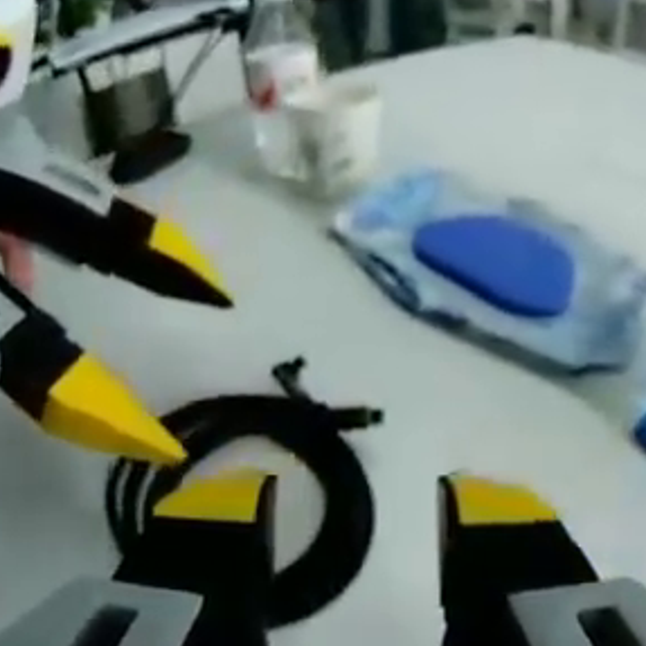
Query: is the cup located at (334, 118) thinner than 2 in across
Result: no
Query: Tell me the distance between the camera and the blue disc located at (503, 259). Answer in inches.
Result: 10.9
